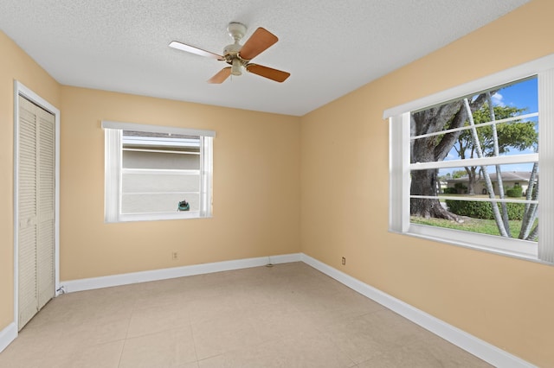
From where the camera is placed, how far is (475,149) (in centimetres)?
217

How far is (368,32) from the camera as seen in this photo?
6.63 ft

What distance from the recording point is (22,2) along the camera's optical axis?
5.60 feet

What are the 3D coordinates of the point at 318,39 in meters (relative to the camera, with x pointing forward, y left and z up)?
(2.12, -0.35, 1.20)

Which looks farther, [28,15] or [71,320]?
[71,320]

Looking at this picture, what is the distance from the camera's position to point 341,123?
3.49m

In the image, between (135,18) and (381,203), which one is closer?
(135,18)

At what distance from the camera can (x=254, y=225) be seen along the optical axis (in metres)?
4.14

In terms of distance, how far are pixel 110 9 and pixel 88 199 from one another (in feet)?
7.69

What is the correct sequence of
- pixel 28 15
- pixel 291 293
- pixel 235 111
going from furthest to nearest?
pixel 235 111, pixel 291 293, pixel 28 15

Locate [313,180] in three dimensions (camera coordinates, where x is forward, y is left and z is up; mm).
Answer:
(4137, -595, 63)

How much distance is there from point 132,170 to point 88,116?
0.83 metres

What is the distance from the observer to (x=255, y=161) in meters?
4.16

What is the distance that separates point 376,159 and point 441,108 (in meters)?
0.79

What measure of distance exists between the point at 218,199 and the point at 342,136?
2034 millimetres

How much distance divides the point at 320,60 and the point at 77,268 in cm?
371

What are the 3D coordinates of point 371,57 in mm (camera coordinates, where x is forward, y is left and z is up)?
(2410, -893, 1195)

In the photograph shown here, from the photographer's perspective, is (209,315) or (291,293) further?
(291,293)

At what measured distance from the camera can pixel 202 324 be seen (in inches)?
94.5

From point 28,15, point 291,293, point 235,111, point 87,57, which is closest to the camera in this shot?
point 28,15

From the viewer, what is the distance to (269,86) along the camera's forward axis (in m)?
3.15

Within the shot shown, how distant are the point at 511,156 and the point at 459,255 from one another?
85 cm

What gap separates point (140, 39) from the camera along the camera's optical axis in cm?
212
